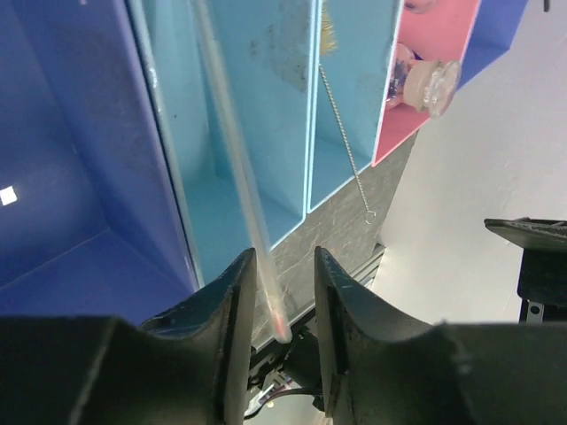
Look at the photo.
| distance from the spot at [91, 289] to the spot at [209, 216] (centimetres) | 6.6 |
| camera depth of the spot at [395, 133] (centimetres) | 27.0 |
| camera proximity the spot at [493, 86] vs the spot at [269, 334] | spot at [269, 334] |
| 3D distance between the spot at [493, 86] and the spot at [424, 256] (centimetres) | 30.5 |
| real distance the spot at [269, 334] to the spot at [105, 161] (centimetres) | 32.8 |
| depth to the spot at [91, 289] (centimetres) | 14.5 |
